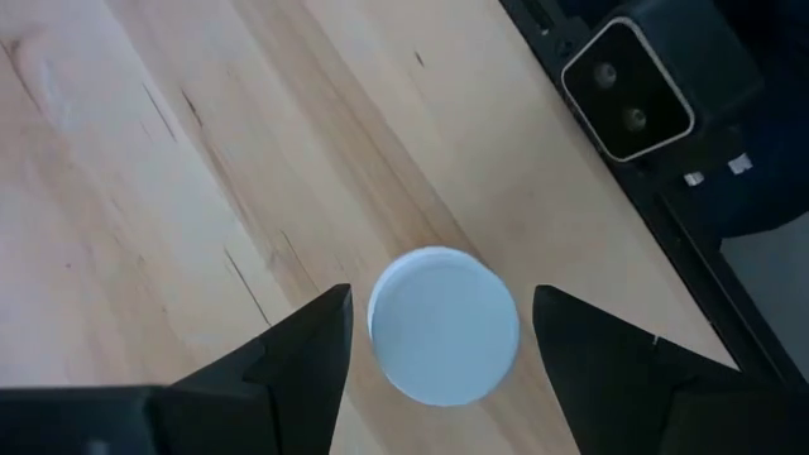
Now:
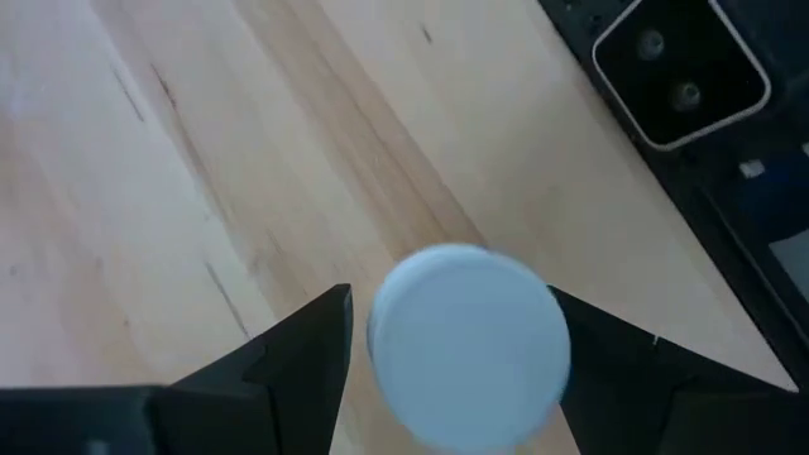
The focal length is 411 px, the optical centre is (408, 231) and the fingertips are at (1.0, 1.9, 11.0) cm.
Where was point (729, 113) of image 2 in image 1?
[668, 136]
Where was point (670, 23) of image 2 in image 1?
[619, 61]
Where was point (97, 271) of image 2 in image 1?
[137, 265]
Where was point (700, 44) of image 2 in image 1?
[643, 80]
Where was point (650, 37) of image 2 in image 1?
[606, 68]
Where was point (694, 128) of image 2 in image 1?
[643, 146]
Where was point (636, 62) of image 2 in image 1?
[595, 89]
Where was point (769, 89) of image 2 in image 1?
[693, 121]
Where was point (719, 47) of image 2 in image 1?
[658, 82]
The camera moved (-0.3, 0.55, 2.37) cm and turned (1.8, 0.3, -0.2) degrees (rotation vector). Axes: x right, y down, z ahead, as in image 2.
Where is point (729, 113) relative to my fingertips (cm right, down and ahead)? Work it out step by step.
In image 1: (668, 136)
Lens distortion: small
Without the rotation = (668, 136) rotated by (-1.8, -0.3, 0.2) degrees = (664, 151)
Shift in x = 664 - 729 = -65 px
Pixels from centre = 664 - 408 = 256 px
Depth = (focal length * move right - pixels from centre * move ahead) / shift = (411 * (-0.3) - 256 * 2.37) / (-65) = (-123.3 - 606.72) / (-65) = -730.02 / (-65) = 11.2 cm
Right of the camera ~ 8.9 cm
Down from the camera ~ -3.3 cm
Offset = (right, down, depth) - fingertips = (8.9, -3.3, 11.2) - (1.0, 1.9, 11.0) = (7.9, -5.2, 0.2) cm
Between the fingers? no
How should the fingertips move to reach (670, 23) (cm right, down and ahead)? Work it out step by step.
In image 1: (619, 61)
Lens distortion: small
Without the rotation = (619, 61) rotated by (-1.8, -0.3, 0.2) degrees = (614, 77)
Shift in x = 614 - 670 = -56 px
Pixels from centre = 614 - 408 = 206 px
Depth = (focal length * move right - pixels from centre * move ahead) / shift = (411 * (-0.3) - 206 * 2.37) / (-56) = (-123.3 - 488.22) / (-56) = -611.52 / (-56) = 10.9 cm
Right of the camera ~ 7.1 cm
Down from the camera ~ -5.6 cm
Offset = (right, down, depth) - fingertips = (7.1, -5.6, 10.9) - (1.0, 1.9, 11.0) = (6.1, -7.5, -0.1) cm
Between the fingers? no
